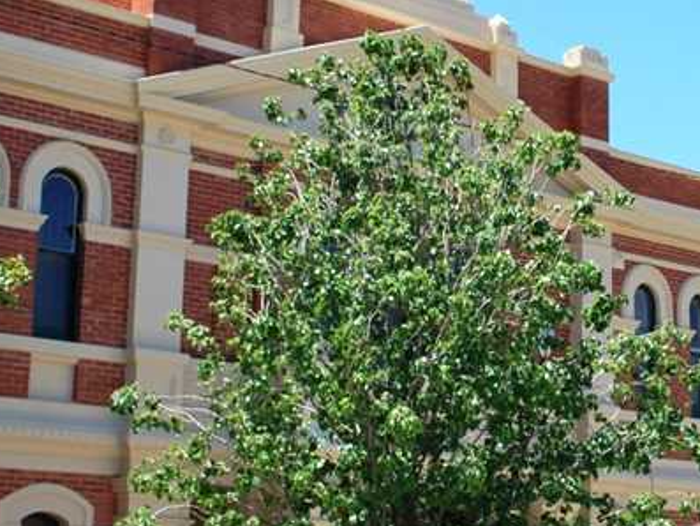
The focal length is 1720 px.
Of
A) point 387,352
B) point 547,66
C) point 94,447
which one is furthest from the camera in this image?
point 547,66

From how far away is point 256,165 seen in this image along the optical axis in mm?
20384

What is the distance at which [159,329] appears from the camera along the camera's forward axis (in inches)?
770

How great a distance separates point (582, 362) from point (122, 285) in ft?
19.6

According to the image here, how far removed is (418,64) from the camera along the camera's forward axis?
17049 mm

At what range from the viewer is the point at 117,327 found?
1944 cm

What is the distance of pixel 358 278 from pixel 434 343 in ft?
2.91

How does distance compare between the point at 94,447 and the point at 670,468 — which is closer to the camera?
the point at 94,447

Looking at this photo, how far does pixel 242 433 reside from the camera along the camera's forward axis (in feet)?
50.8

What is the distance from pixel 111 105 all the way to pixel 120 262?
5.84 ft

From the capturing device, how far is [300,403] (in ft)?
50.4

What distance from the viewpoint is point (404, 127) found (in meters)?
16.7

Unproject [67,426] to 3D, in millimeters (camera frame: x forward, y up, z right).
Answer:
(18762, -1740, -3004)

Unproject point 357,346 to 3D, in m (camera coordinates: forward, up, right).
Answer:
(14.86, -0.72, 0.06)

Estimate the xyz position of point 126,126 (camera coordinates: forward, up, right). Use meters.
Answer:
(19.87, 1.56, -2.54)

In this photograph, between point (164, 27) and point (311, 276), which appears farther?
point (164, 27)

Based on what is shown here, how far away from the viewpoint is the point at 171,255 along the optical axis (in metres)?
19.8

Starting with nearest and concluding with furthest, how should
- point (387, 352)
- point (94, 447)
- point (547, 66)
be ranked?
point (387, 352), point (94, 447), point (547, 66)

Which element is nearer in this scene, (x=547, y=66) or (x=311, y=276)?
(x=311, y=276)

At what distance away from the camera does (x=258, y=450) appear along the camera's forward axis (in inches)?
594

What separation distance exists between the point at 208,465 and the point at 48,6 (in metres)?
6.12

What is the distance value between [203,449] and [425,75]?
14.3 feet

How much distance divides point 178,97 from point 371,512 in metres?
7.05
